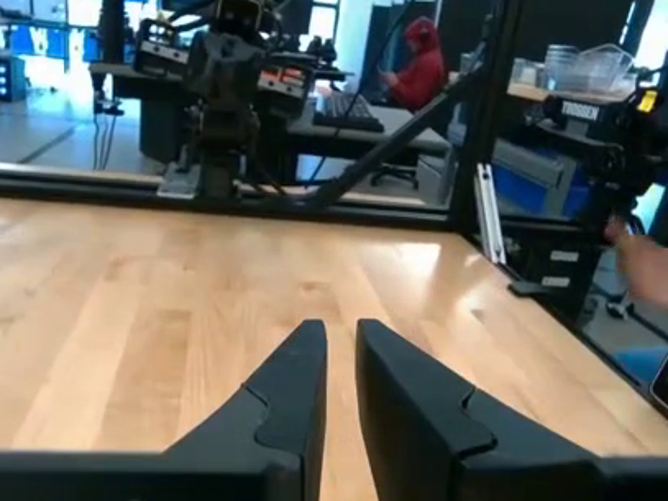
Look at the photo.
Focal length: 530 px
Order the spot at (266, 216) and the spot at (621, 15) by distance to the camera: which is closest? the spot at (266, 216)
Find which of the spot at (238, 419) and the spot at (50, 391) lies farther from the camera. the spot at (50, 391)
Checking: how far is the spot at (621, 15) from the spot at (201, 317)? 3215 mm
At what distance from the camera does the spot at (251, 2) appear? 567 mm
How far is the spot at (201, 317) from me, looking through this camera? 472 mm
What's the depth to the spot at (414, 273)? 650 mm
